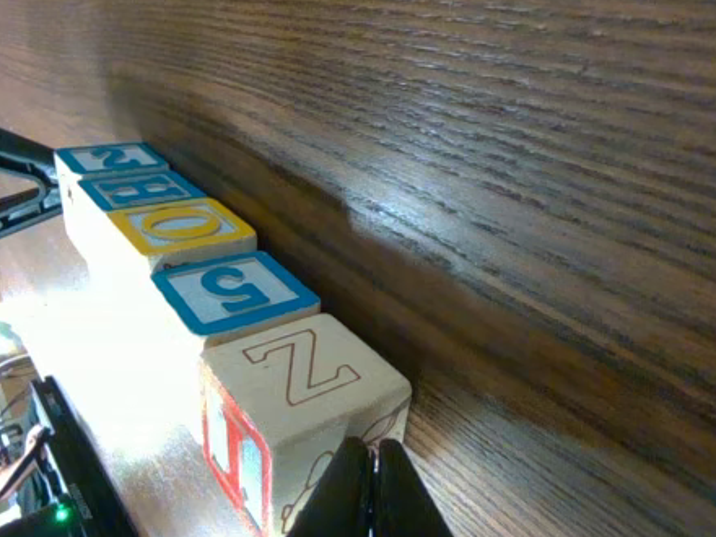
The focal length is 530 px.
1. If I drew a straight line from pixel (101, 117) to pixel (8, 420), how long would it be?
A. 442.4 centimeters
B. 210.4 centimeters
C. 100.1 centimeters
B
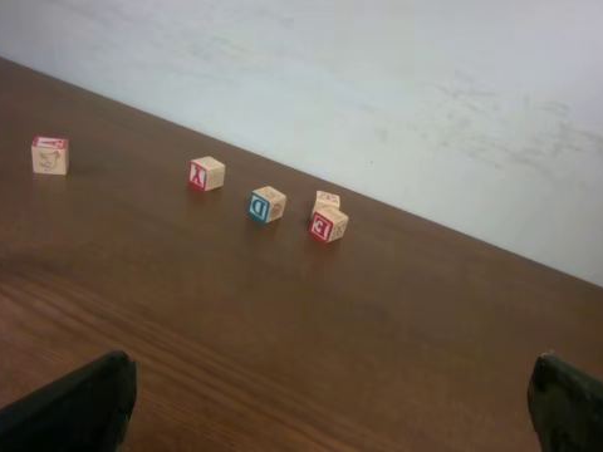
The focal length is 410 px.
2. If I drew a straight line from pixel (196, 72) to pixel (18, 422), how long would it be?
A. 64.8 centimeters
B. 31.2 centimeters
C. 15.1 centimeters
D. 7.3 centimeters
A
